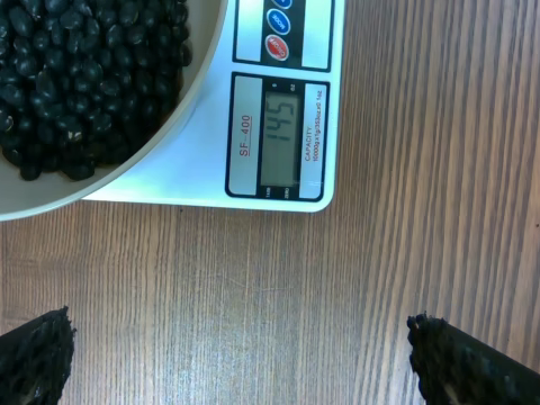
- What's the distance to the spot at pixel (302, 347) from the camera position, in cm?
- 22.5cm.
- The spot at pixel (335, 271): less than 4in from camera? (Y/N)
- N.
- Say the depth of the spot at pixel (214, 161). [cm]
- 19.6cm.
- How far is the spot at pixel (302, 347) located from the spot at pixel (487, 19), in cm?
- 23.0cm.
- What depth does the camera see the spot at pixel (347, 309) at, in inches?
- 8.9in.
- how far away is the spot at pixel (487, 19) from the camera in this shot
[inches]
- 9.0in.
